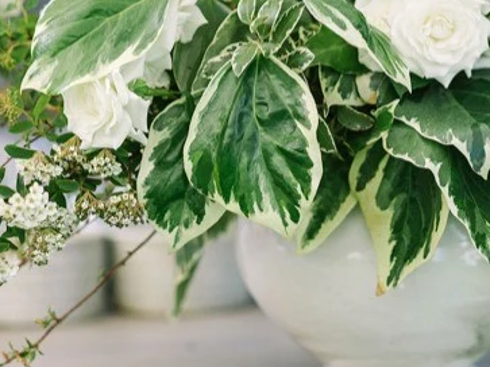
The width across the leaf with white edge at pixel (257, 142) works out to 7 cm.
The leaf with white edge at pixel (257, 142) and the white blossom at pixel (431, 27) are 12 cm apart.
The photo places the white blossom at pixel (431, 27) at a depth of 120 cm.
